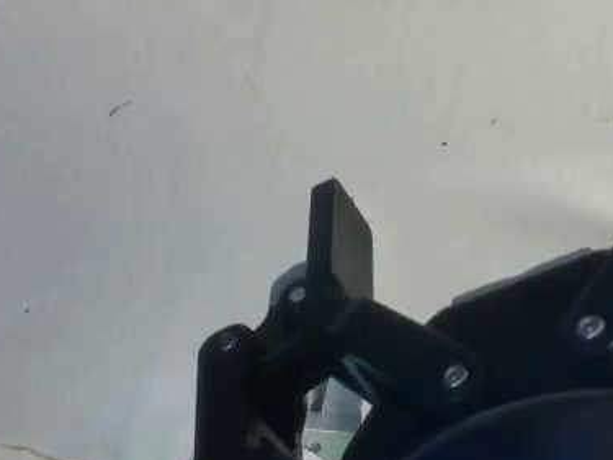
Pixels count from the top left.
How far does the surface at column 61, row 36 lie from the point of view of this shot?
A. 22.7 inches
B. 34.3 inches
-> A
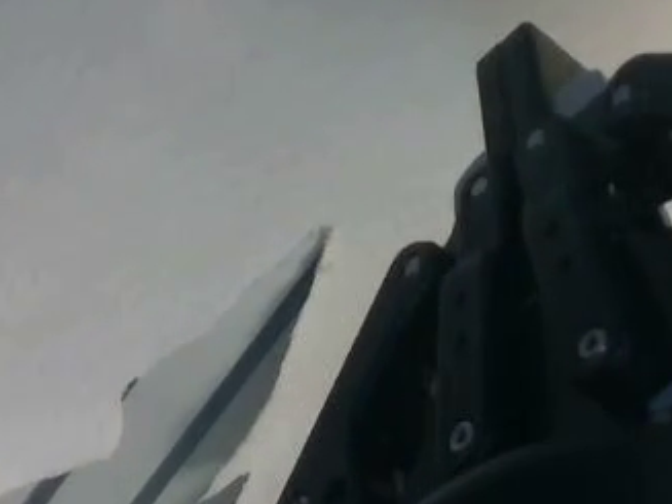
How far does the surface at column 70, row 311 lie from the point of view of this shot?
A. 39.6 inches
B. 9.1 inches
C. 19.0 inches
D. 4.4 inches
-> C
